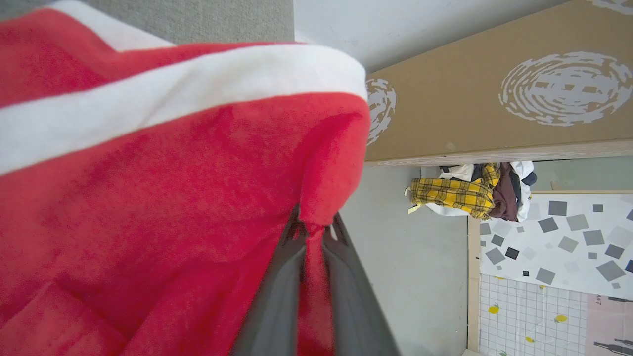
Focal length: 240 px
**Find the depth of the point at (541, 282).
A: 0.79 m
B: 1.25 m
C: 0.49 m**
B

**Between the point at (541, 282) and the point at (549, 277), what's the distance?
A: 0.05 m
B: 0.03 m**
A

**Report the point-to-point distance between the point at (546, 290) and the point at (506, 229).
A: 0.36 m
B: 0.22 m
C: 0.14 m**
A

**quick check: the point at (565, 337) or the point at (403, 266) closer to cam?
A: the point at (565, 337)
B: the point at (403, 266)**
B

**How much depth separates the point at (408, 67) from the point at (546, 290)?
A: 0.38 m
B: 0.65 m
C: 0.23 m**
B

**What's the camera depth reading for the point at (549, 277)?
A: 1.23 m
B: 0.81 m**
A

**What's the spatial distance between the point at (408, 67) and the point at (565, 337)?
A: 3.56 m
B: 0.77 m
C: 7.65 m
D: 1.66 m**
D

